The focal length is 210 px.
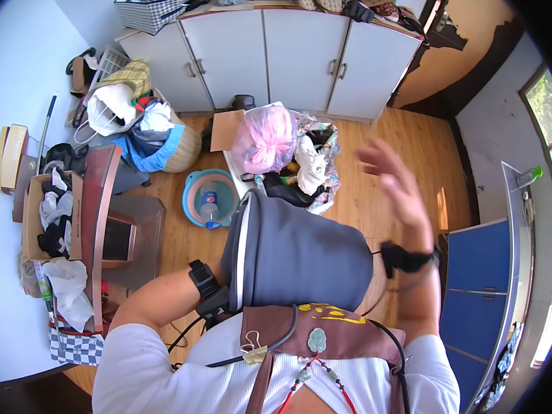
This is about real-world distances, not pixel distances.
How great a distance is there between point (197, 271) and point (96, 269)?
592 mm

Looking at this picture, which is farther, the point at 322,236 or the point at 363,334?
the point at 322,236

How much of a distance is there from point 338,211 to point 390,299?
97.4 cm

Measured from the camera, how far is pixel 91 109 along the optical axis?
61.9 cm

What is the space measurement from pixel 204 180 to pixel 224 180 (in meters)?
0.14

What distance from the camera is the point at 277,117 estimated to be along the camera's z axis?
0.82 meters

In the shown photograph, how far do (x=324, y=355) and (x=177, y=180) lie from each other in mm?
1406

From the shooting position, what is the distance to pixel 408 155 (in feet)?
4.47

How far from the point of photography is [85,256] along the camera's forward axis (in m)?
0.53

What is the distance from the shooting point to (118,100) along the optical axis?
71.3 cm

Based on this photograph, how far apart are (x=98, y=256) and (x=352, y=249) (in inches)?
32.53

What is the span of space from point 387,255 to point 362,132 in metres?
1.29

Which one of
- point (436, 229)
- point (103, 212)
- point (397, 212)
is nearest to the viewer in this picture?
point (397, 212)

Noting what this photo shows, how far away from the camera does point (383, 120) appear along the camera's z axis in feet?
4.63

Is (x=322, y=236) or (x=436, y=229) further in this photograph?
(x=436, y=229)

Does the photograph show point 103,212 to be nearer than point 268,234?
No

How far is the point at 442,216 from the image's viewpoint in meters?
1.24

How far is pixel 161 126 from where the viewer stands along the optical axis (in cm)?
86.0

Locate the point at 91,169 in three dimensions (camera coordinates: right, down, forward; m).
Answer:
(-0.787, -0.166, 0.645)

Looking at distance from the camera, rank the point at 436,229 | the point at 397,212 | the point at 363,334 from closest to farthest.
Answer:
the point at 363,334 → the point at 397,212 → the point at 436,229

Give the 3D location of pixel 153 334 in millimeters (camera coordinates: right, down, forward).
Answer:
(-157, 170, 208)

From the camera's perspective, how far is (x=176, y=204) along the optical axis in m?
1.28

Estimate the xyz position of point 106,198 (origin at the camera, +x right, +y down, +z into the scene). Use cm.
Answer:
(-64.8, -3.5, 62.1)
